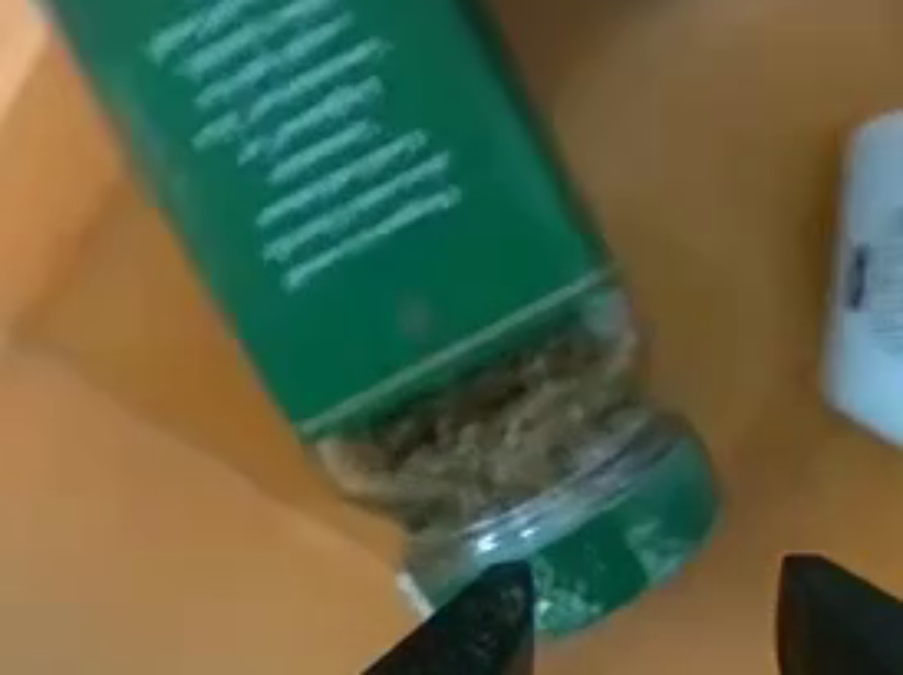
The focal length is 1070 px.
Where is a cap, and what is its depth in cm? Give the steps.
Position in the image: (601, 538)
Edges: (549, 497), (602, 617)
Size in the image = sqrt((602 - 549)^2 + (617 - 497)^2) = 131 px
Physical size: about 1.6 cm
Distance from the camera = focal length * physical size / size in the image = 1070 * 1.6 / 131 = 13.1 cm
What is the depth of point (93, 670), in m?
0.170
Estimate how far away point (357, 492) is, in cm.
12.6
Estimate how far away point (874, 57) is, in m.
0.159
